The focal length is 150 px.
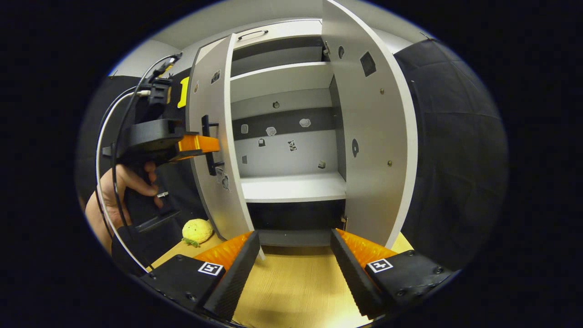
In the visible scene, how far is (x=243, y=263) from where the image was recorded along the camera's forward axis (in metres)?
0.086

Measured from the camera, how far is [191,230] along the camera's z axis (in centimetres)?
29.7

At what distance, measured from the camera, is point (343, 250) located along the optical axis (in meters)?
0.098

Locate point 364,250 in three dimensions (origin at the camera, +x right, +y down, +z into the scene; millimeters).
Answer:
(59, 77, 91)

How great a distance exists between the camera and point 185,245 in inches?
11.73

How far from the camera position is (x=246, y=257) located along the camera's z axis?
9.5 cm

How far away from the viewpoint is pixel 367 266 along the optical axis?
2.53 inches

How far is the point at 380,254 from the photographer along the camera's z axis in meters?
0.078

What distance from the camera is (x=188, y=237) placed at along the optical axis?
293 mm

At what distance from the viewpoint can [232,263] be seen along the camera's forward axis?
7.9 cm
